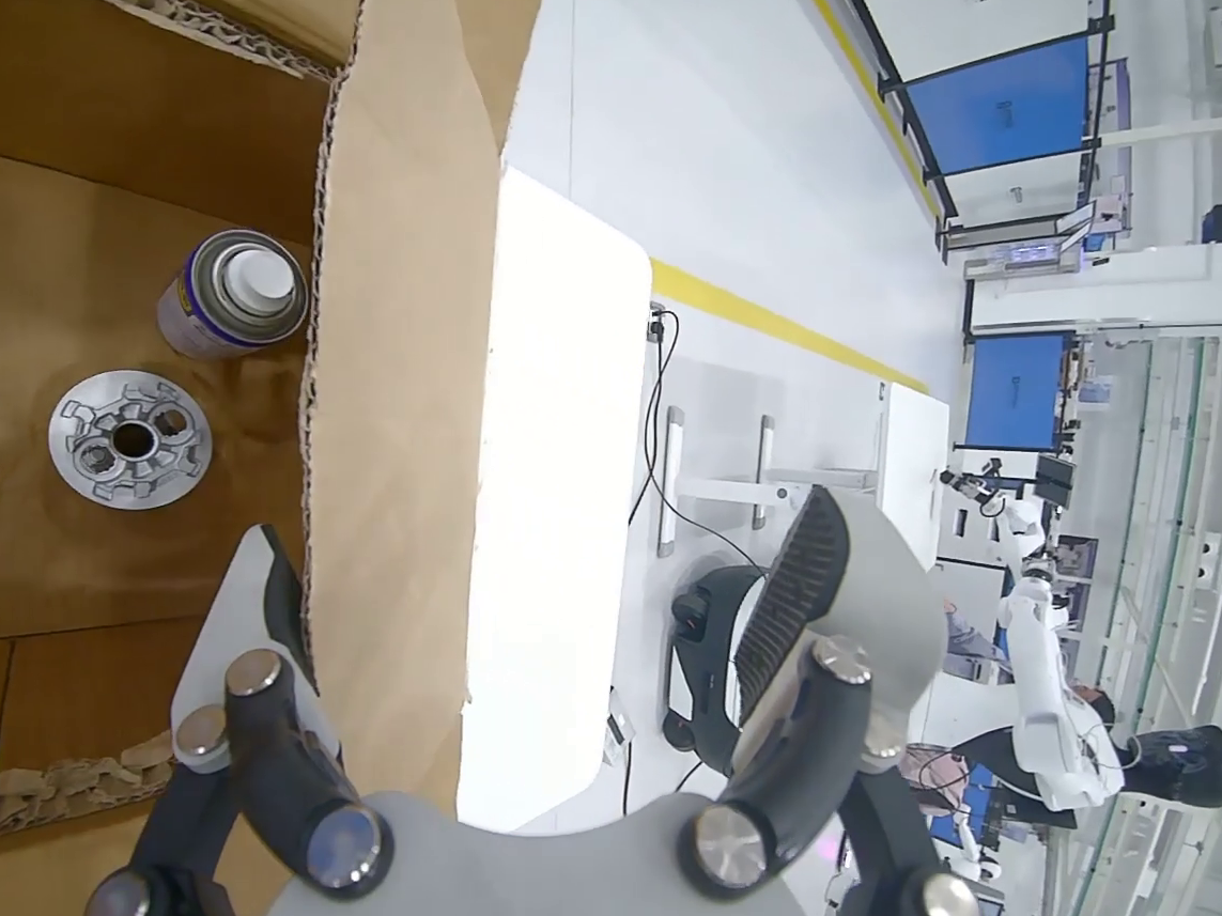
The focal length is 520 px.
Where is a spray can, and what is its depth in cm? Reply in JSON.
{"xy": [241, 296], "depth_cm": 23.0}
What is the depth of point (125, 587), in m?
0.273
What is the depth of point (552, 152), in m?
1.202
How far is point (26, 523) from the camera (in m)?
0.241
